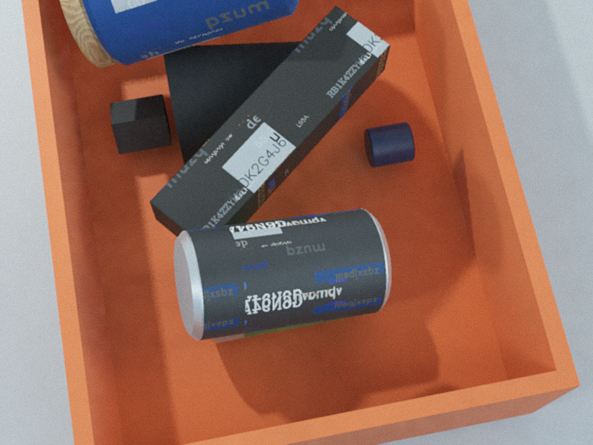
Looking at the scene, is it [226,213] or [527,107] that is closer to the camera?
[226,213]

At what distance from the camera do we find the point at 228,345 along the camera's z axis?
2.290 ft

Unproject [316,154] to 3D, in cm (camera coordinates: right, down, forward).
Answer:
(1.6, -5.3, 74.8)

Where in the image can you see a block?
(140, 124)

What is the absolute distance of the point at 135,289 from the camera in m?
0.71

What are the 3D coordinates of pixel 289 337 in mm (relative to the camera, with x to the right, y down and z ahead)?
(-5, 84, 700)

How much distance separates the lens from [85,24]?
24.92 inches

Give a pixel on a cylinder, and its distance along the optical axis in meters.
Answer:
(389, 144), 0.720 meters

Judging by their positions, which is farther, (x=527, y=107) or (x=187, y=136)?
(x=527, y=107)

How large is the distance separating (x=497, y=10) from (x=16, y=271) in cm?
43.8

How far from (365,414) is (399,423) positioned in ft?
0.07

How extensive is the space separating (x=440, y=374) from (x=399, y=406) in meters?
0.13

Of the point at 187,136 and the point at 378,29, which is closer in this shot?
the point at 187,136

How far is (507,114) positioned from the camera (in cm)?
76.4

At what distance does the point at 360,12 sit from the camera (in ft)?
2.59

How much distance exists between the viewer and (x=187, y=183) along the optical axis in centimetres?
61.7

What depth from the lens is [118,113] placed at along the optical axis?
722 millimetres

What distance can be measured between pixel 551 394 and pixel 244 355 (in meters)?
0.22

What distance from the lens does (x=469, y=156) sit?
2.248 ft
